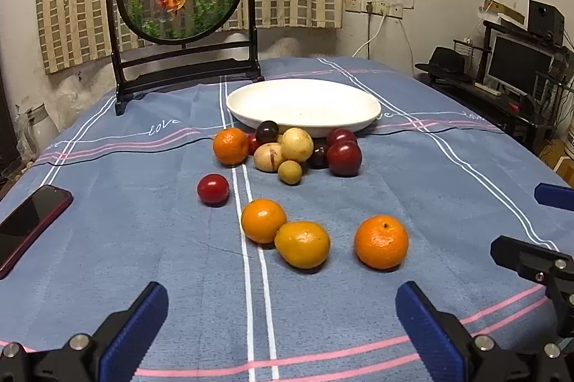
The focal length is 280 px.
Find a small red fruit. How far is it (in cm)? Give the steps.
Pixel: (213, 189)
Endpoints: (210, 174), (217, 207)
Span in pixels = sqrt((217 - 210)**2 + (207 - 174)**2) = 34 px
Actual span ~ 3.4 cm
Depth = focal length * actual span / span in pixels = 280 * 3.4 / 34 = 28.0 cm
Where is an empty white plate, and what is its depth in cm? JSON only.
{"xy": [304, 107], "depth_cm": 48.1}
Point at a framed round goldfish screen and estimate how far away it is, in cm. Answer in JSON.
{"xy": [182, 11], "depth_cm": 51.1}
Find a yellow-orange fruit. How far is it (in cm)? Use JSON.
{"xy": [302, 244], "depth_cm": 20.2}
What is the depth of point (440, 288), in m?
0.184
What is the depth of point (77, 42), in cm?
85.9
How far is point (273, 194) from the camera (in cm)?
28.9
